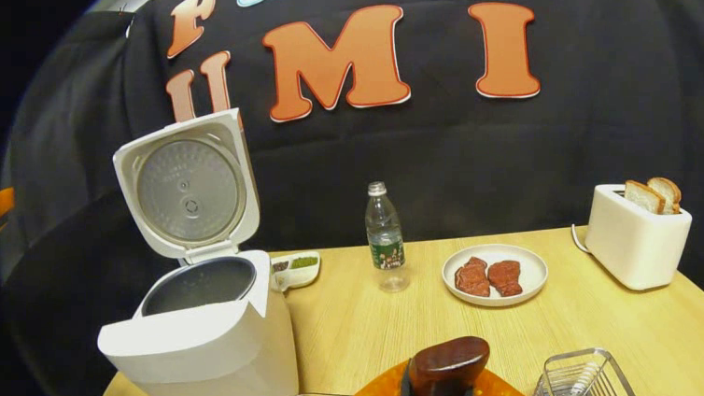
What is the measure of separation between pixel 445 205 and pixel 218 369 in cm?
62.8

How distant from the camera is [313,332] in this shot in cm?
44.3

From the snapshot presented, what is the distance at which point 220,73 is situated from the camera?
73.3 cm

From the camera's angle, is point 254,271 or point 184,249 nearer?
point 254,271

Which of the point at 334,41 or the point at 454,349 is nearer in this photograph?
the point at 454,349

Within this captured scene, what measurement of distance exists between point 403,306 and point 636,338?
0.38 m

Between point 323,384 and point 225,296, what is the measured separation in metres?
0.23

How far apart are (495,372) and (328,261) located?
49.8 cm

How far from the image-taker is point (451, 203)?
69.7cm

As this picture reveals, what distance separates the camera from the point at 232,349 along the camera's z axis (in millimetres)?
228

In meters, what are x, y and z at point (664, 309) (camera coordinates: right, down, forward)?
(0.461, 0.184, 0.225)

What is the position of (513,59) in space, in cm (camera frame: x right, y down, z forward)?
(34.0, -38.3, 54.7)

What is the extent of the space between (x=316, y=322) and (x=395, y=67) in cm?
61.8

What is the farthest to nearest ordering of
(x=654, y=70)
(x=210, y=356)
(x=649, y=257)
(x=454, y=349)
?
(x=654, y=70) > (x=649, y=257) > (x=210, y=356) > (x=454, y=349)

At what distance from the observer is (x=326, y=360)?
366 mm

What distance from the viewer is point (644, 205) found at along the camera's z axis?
0.985 feet

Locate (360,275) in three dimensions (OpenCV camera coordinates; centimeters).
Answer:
(1.5, 18.3, 60.9)

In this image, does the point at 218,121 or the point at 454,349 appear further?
the point at 218,121

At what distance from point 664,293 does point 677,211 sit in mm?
165

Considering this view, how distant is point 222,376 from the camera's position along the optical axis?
22.6cm

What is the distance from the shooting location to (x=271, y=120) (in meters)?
0.74

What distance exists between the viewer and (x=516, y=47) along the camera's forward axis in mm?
533

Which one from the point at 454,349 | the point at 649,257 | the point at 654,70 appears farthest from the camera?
the point at 654,70
